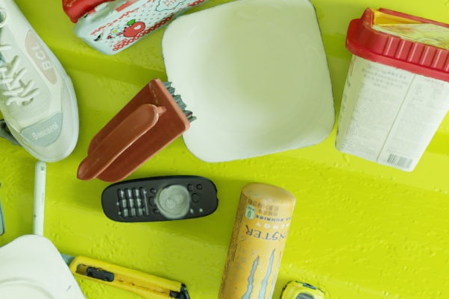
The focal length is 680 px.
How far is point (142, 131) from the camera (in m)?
0.702
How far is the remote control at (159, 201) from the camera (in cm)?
78.0
